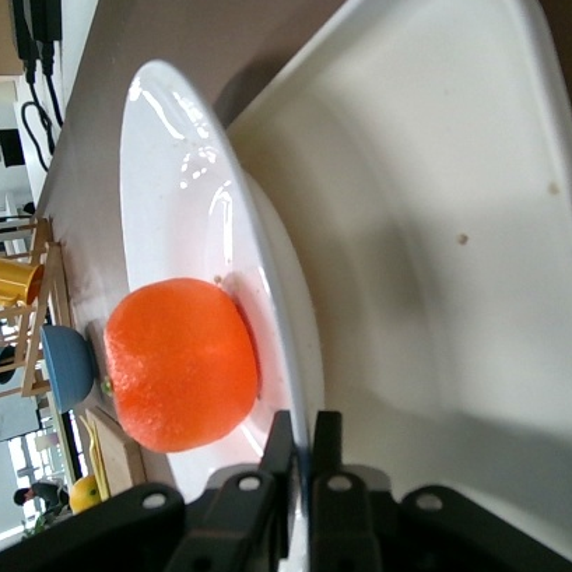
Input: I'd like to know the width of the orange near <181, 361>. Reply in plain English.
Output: I'd estimate 0.052 metres.
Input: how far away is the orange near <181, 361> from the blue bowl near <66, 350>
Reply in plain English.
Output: Straight line: 0.696 metres.
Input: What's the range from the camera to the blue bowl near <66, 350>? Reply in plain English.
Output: 0.788 metres, roughly.
